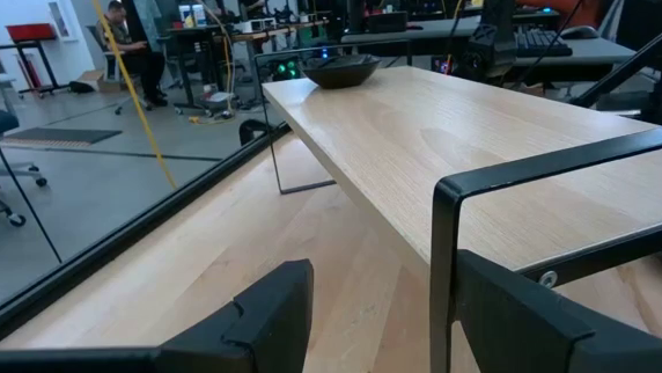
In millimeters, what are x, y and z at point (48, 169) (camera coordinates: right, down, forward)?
(-2311, -135, 3125)

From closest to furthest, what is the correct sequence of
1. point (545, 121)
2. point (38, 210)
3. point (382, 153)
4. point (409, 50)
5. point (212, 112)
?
point (382, 153)
point (545, 121)
point (409, 50)
point (38, 210)
point (212, 112)

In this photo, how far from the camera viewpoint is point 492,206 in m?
0.167

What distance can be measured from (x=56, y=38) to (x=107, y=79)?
593mm

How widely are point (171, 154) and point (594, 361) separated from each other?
11.314ft

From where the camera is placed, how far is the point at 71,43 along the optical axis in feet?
14.317

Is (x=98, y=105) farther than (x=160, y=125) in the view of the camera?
Yes

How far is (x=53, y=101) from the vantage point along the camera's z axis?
185.09 inches

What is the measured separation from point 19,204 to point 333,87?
3.034 metres

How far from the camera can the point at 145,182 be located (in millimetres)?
2741

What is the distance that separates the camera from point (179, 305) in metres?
0.342

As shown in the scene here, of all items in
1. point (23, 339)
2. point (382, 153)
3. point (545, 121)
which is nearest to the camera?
point (382, 153)

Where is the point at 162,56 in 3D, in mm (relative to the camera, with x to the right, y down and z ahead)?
(-1664, -1288, 3794)

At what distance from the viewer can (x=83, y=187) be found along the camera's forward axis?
9.007 feet

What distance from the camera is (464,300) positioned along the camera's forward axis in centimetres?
9.4

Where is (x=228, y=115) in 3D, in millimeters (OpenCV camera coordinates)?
(-1057, -735, 3946)

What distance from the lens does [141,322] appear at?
0.327m

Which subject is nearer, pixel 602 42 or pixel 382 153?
pixel 382 153

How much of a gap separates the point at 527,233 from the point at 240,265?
0.301 meters

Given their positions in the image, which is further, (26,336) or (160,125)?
(160,125)

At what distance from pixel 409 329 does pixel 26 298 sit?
35.4cm

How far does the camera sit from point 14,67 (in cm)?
418.8

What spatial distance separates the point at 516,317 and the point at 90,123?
4.879m
